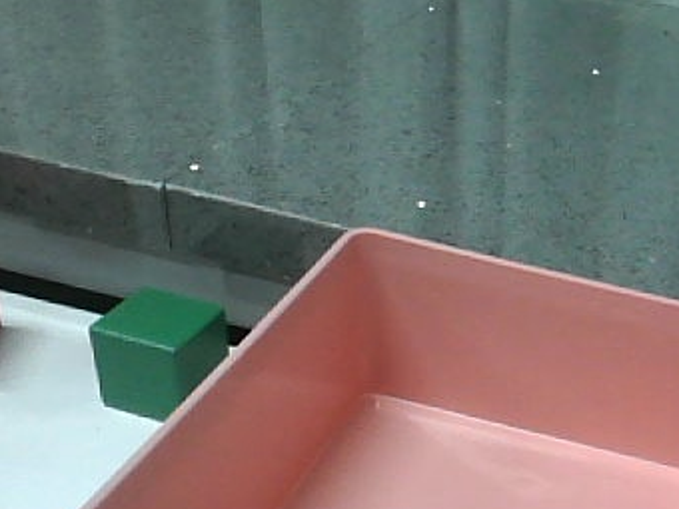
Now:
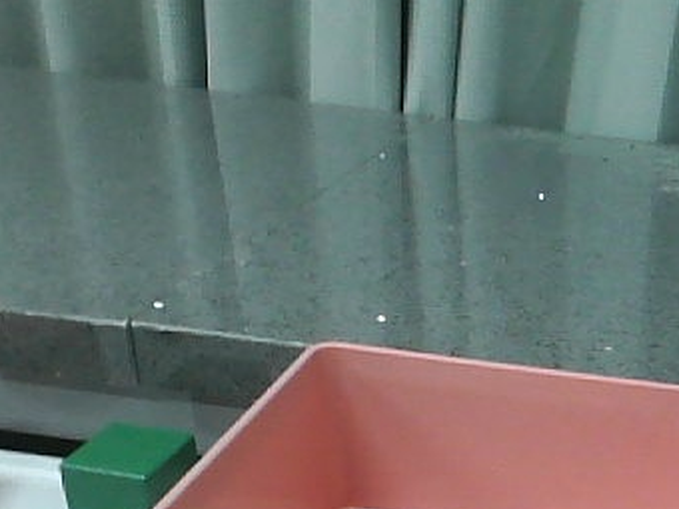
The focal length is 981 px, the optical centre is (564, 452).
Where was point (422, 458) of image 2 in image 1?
[452, 355]
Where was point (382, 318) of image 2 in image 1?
[422, 203]
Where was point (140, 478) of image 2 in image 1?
[170, 350]
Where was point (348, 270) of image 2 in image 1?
[390, 143]
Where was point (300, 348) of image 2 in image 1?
[337, 231]
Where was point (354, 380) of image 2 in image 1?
[390, 270]
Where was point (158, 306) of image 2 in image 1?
[194, 168]
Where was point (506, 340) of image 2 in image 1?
[547, 239]
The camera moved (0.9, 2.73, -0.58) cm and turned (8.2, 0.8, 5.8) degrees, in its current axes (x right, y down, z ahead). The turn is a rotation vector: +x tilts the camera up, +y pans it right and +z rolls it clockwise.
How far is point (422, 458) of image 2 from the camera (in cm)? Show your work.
Match in image 1: (452, 355)
Lens distortion: small
Corrected for the turn = (452, 355) rotated by (-8.2, -0.8, -5.8) degrees = (436, 508)
Parallax in y = 508 - 458 = 50 px
Pixels from centre = 508 - 452 = 56 px
Depth = (focal length * move down - pixels from centre * move ahead) / parallax = (981 * 2.73 - 56 * (-0.58)) / 50 = (2678.13 - (-32.48)) / 50 = 2710.61 / 50 = 54.2 cm
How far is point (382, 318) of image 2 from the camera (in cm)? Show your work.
Match in image 1: (422, 203)
Lens distortion: small
Corrected for the turn = (422, 203) rotated by (-8.2, -0.8, -5.8) degrees = (395, 363)
Parallax in y = 363 - 318 = 45 px
Pixels from centre = 363 - 452 = -89 px
Depth = (focal length * move down - pixels from centre * move ahead) / parallax = (981 * 2.73 - (-89) * (-0.58)) / 45 = (2678.13 - 51.62) / 45 = 2626.51 / 45 = 58.4 cm
